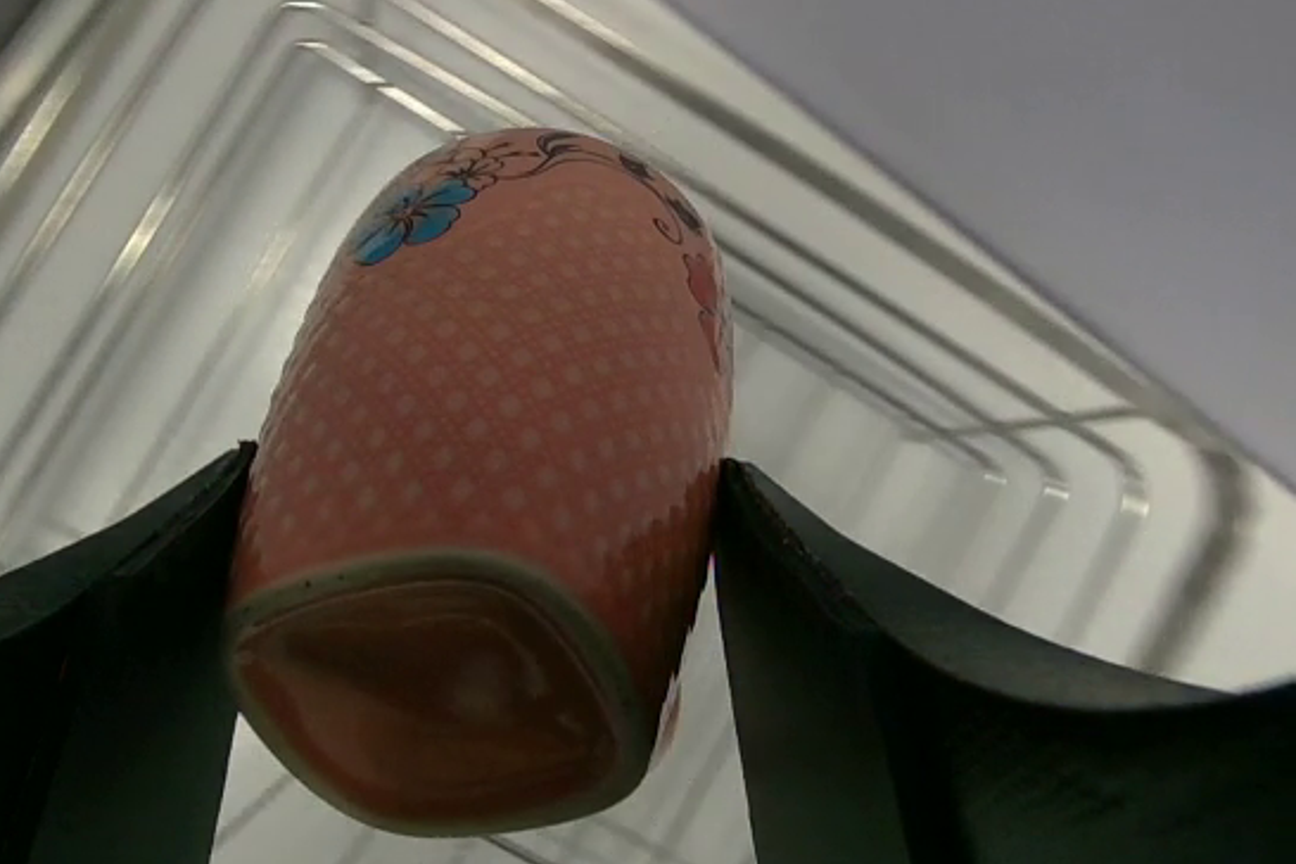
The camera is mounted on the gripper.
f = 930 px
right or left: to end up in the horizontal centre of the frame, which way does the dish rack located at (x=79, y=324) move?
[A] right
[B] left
[A]
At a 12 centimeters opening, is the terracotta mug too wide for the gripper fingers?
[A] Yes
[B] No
[B]
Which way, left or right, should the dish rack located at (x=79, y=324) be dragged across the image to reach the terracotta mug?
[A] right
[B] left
[A]
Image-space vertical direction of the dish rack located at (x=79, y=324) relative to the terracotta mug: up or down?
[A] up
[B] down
[A]
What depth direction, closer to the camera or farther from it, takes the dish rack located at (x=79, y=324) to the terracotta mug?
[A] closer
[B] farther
[A]
